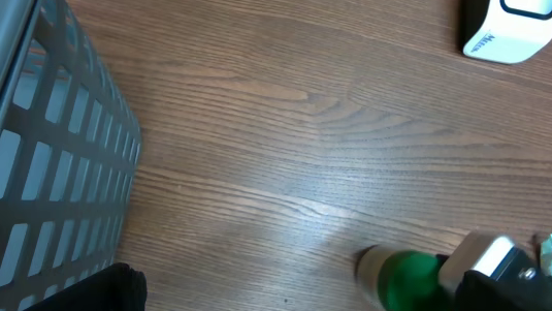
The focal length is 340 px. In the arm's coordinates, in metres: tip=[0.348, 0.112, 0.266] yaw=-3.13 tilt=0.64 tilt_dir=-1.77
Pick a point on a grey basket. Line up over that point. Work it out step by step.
Grey basket: pixel (53, 138)
Going straight down, the gripper lands at: (257, 237)
Gap right in the image: about -0.103 m
Gap up in the image: about 0.054 m
Image right, in the arm's axes = (cos(yaw), sin(yaw)) = (cos(-3.13), sin(-3.13)) = (-1.000, -0.012)
Image up, in the arm's axes = (-sin(yaw), cos(yaw)) = (0.012, -1.000)
Move = gap right * image right + gap up * image up = -0.103 * (-1.000, -0.012) + 0.054 * (0.012, -1.000) = (0.104, -0.053) m
New position = tip + move = (0.348, 0.112) + (0.104, -0.053) = (0.452, 0.059) m
Length of the move = sqrt(0.104^2 + (-0.053)^2) = 0.117 m
Lined up to begin with (within 0.02 m)? 0.117 >= 0.02, so no
